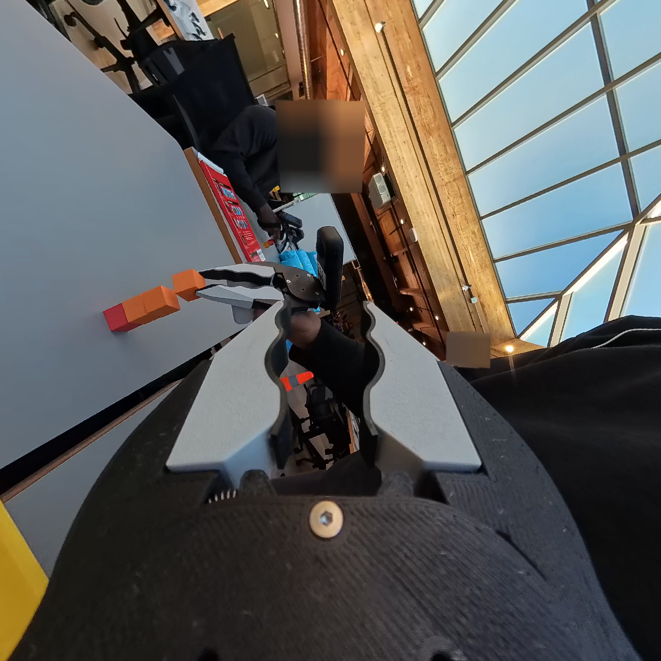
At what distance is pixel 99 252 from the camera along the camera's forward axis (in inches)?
13.90

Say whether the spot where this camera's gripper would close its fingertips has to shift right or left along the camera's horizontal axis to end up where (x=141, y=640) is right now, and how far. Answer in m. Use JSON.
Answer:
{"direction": "left", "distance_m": 0.026}

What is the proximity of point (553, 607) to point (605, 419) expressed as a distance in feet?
0.860

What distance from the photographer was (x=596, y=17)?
10.846 ft

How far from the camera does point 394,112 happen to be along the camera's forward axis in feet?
15.807

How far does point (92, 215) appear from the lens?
0.366 meters

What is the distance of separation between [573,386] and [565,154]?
5509 mm

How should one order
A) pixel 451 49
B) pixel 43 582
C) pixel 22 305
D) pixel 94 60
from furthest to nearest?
pixel 451 49 → pixel 94 60 → pixel 22 305 → pixel 43 582

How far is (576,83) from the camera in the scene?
143.26 inches

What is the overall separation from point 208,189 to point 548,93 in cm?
538.7

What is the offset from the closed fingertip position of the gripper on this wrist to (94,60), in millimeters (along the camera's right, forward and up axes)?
(-1922, 2106, 2183)

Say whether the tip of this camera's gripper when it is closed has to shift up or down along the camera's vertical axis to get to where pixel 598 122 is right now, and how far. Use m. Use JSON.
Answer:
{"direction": "up", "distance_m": 2.698}

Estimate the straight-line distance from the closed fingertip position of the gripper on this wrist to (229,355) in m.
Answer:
0.071

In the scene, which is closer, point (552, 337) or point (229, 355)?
point (229, 355)

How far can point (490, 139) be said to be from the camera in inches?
182.67

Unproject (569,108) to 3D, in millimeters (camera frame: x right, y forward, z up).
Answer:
(3252, 3777, 3022)

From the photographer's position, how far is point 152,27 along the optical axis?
3.119 meters

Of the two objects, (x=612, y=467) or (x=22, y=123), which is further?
(x=22, y=123)

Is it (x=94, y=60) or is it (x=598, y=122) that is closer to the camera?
(x=94, y=60)

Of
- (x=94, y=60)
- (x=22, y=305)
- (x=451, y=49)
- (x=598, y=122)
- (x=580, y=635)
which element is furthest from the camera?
(x=451, y=49)

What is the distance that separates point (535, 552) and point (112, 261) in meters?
0.475

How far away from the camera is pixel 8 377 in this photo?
21.2 cm

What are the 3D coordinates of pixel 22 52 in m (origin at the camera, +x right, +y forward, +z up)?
(-0.400, 0.360, 0.361)

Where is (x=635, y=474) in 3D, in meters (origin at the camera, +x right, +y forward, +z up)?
(0.193, 0.176, -0.091)

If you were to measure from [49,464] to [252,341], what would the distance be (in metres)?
0.257

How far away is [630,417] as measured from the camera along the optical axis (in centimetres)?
21.4

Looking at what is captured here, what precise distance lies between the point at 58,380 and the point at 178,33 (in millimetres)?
3122
